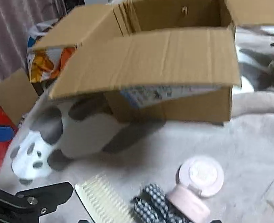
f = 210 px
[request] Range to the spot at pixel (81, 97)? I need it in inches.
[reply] About 15.2 in from the camera.
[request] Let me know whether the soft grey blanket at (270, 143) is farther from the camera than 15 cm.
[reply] yes
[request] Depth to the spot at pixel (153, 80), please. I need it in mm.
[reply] The spot at pixel (153, 80) sits about 150 mm away.
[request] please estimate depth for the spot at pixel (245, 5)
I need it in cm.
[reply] It's about 20.5 cm away.
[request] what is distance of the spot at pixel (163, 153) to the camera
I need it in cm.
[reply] It's roughly 26.8 cm from the lens.
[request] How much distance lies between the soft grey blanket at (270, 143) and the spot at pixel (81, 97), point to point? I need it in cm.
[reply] I'd say 32.6 cm.
